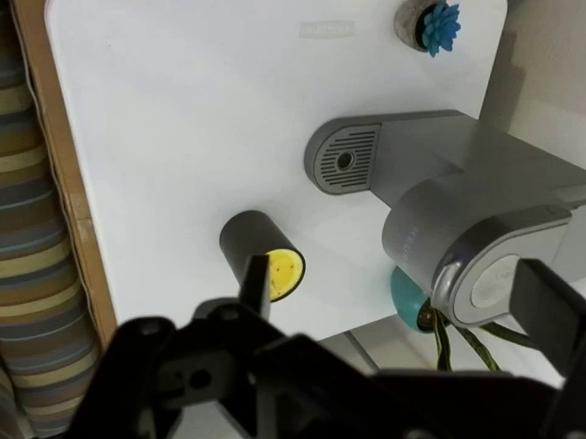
Relative to the camera, the point at (405, 83) sits at a depth of 64.5 cm.
Of the two, the point at (41, 117) and the point at (583, 225), the one nearest the camera is the point at (583, 225).
From the lens, the point at (415, 35) is about 56.2 cm away.
The range from the camera to the point at (535, 56) is 84.2 cm.
The camera is separated from the point at (259, 97) by 55.9 cm.
As the crow flies, the point at (431, 136) to the point at (583, 225) is 21.2 cm.
The 3D distance between the point at (41, 117) and the point at (405, 83) comes to 47.9 cm.
